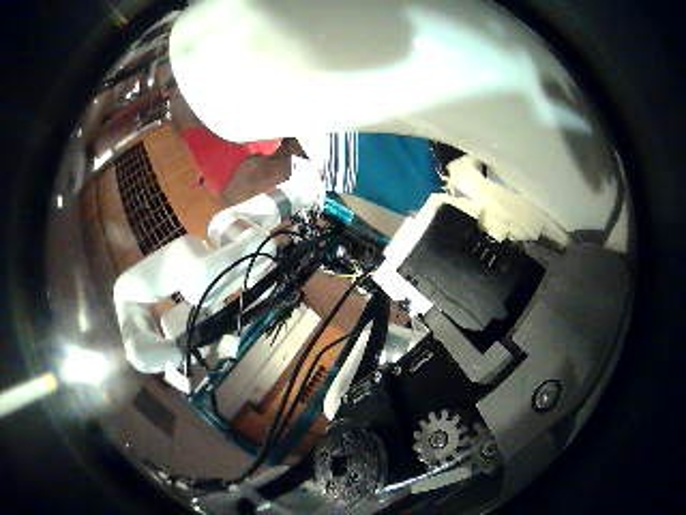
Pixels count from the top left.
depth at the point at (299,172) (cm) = 47.0
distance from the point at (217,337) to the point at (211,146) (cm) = 110.0
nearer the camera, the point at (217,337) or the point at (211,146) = point at (217,337)
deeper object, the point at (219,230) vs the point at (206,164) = point at (206,164)
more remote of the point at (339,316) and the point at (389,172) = point at (339,316)
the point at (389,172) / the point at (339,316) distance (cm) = 324.5
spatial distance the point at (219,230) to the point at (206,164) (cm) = 80.2
